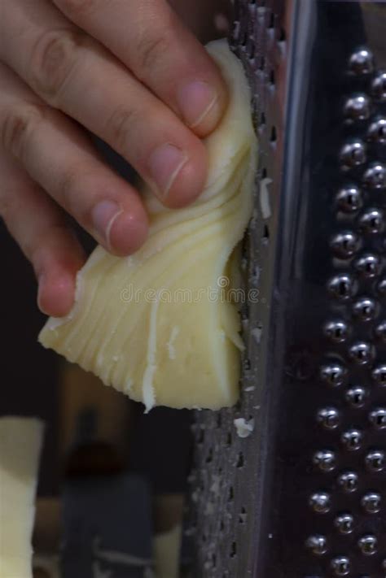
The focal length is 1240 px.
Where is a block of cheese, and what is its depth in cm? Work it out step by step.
Location: (173, 284)
Edges: (130, 395), (241, 67)
Span in pixels = sqrt((241 - 130)**2 + (395 - 67)**2) = 346 px
Real span ~ 8.7 cm
Depth = focal length * real span / span in pixels = 1240 * 8.7 / 346 = 31.2 cm
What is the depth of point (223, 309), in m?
0.309
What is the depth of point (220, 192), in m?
0.303
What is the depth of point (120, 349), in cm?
32.1
